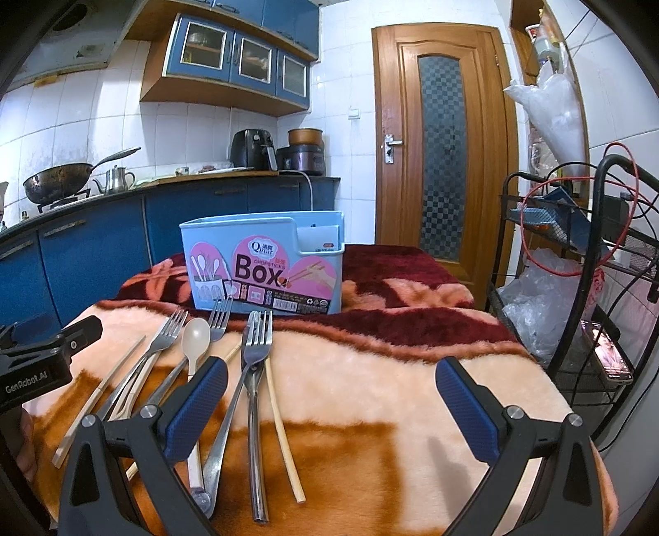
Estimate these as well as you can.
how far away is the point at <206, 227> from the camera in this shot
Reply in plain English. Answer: From the viewpoint of this photo, the point at <206, 227> is 244mm away.
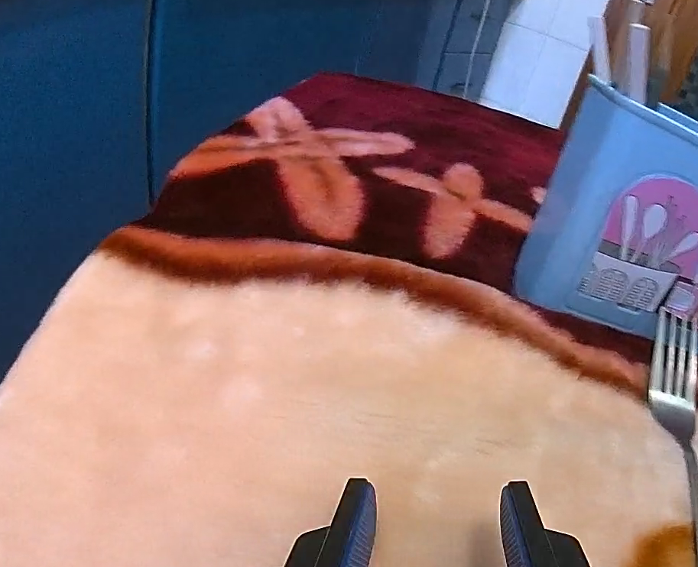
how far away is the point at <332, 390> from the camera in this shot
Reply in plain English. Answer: From the viewpoint of this photo, the point at <332, 390> is 153mm away.
